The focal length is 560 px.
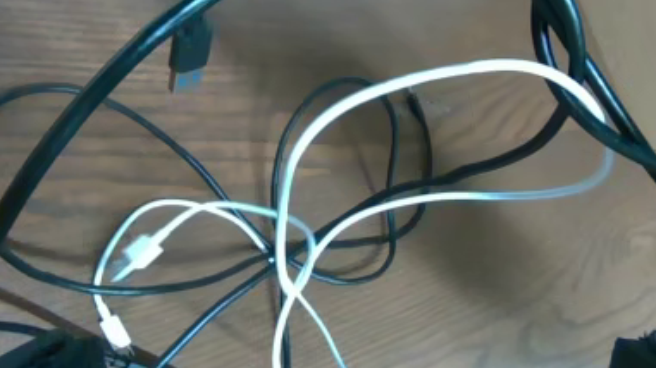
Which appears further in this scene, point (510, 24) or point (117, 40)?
point (510, 24)

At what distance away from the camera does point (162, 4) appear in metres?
0.388

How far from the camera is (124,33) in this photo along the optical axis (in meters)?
0.363

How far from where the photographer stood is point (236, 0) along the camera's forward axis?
430 millimetres

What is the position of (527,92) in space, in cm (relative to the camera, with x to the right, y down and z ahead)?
(24.8, -11.4, 67.6)

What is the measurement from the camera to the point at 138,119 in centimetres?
35.1

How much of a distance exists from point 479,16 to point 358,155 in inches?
12.27

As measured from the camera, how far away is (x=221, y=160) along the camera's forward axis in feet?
1.242

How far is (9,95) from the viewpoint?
30.8 centimetres

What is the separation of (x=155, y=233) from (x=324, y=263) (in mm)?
124

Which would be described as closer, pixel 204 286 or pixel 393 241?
pixel 204 286

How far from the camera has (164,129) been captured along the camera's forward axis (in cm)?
36.0

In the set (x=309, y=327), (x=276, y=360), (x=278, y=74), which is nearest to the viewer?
(x=276, y=360)

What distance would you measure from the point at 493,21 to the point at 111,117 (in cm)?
50.2

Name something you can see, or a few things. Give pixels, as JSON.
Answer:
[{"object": "white cable", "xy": [462, 69]}]

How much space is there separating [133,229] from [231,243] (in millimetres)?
63

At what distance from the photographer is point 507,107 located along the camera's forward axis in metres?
0.633

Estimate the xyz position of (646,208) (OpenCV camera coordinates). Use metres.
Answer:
(0.471, 0.037, 0.798)
